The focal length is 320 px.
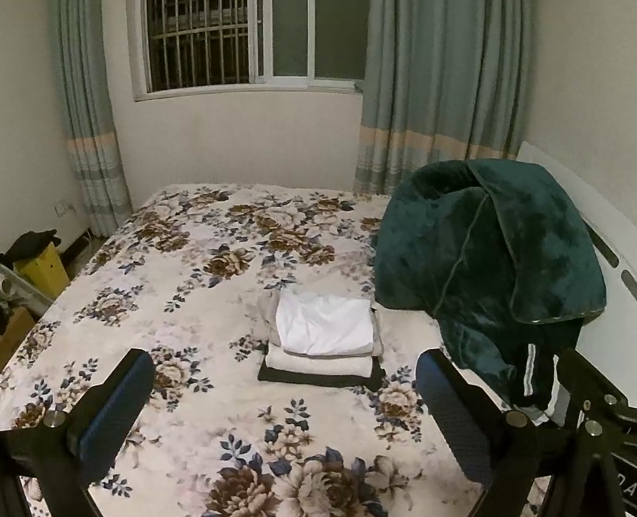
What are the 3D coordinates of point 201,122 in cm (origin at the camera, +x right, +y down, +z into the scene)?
(-64.1, -76.5, 158.9)

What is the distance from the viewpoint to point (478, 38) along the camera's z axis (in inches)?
43.98

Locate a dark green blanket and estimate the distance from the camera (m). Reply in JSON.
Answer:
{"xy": [490, 263], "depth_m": 0.882}

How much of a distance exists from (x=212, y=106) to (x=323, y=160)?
2.240 ft

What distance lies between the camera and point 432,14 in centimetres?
111.9

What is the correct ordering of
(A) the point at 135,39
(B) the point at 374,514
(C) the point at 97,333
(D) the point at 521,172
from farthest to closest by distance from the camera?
(A) the point at 135,39 → (D) the point at 521,172 → (C) the point at 97,333 → (B) the point at 374,514

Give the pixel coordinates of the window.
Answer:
(250, 3)

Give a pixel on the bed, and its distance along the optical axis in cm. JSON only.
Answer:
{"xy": [188, 279], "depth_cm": 98.6}

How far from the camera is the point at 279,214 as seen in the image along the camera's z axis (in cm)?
133.7

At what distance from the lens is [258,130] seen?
1.61m

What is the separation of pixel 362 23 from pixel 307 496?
185.7 cm

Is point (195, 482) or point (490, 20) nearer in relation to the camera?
point (195, 482)

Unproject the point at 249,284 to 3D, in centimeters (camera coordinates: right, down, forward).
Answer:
(-21.7, 8.3, 99.2)

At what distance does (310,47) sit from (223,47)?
0.53 meters

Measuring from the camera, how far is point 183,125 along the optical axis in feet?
5.25

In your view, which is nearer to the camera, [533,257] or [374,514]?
[374,514]

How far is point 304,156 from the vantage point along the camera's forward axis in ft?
5.46

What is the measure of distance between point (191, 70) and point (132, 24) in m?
0.51

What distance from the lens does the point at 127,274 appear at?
97.1cm

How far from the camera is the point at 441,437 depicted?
625mm

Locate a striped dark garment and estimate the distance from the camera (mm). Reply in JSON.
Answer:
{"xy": [537, 377], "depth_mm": 663}
